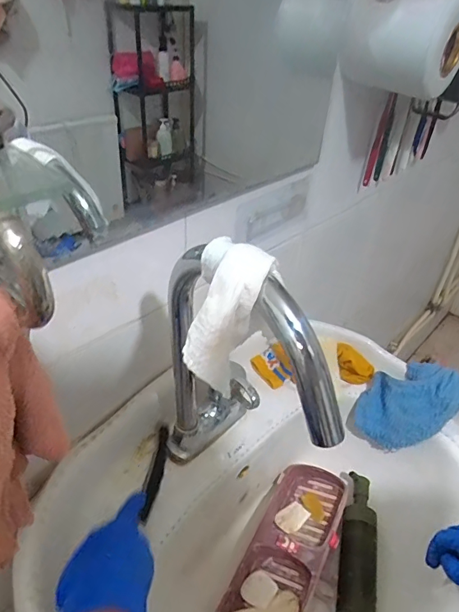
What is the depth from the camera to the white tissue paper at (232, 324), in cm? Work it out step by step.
Edge pixels: (245, 243), (196, 377)
Actual span across the view ≈ 9.8 cm
Span in the image = √((245 - 196)² + (377 - 243)²) = 143 px
Focal length ≈ 430 px
Depth = focal length × actual span / span in the image = 430 × 9.8 / 143 = 29.5 cm
